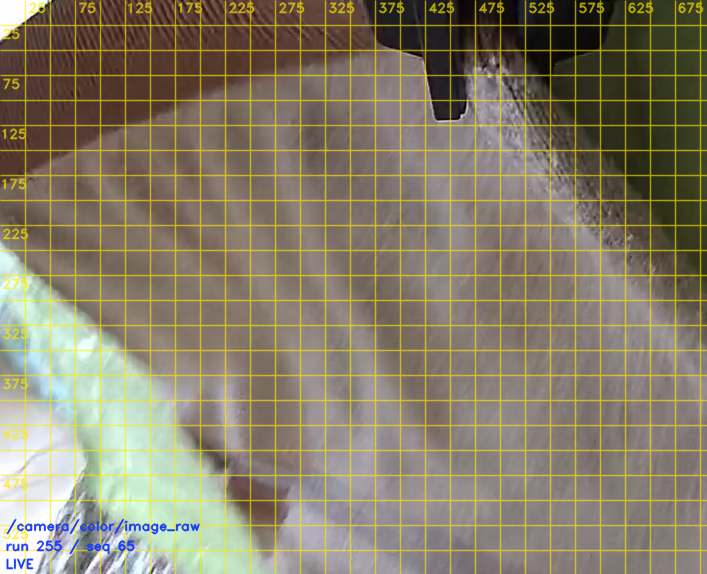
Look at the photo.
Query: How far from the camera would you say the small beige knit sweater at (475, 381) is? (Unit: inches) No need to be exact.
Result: Looks like 11 inches.
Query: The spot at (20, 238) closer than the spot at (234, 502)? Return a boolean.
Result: true
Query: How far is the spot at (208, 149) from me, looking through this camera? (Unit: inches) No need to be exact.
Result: Its depth is about 11 inches.
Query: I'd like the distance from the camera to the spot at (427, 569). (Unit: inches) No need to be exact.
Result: Maybe 16 inches.
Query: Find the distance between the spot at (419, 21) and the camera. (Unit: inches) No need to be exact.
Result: 3 inches from the camera.
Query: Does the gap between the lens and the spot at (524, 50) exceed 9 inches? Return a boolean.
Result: false
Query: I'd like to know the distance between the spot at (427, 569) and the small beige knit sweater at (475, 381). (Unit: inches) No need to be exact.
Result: It's about 8 inches.
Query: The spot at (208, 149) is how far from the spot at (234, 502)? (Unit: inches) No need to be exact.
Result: About 16 inches.
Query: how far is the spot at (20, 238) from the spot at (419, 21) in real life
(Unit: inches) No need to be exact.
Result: About 16 inches.
